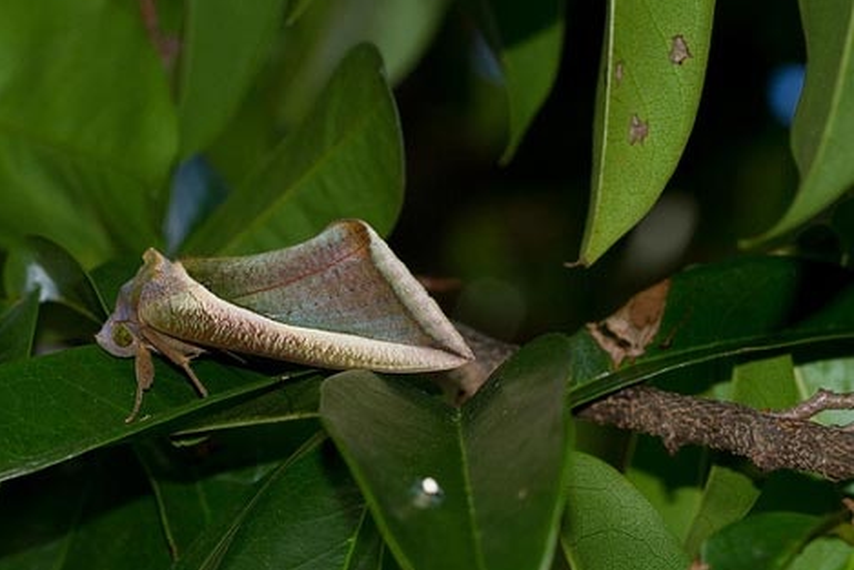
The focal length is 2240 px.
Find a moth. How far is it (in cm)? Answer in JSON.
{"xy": [284, 308], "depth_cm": 30.0}
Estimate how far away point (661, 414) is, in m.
0.312
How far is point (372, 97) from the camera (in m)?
0.358
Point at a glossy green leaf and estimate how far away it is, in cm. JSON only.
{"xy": [48, 417], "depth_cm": 28.3}
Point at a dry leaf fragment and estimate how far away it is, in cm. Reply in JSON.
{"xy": [632, 325], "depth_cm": 33.1}
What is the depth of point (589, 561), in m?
0.304
